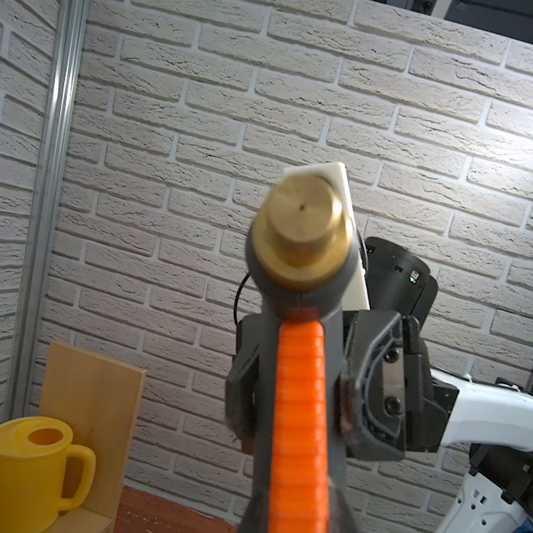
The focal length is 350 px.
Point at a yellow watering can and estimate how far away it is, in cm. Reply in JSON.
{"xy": [20, 479], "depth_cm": 44.8}
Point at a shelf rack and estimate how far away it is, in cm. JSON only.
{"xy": [92, 402], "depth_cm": 51.3}
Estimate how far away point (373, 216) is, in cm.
65.6
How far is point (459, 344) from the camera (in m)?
0.667
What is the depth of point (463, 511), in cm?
43.9
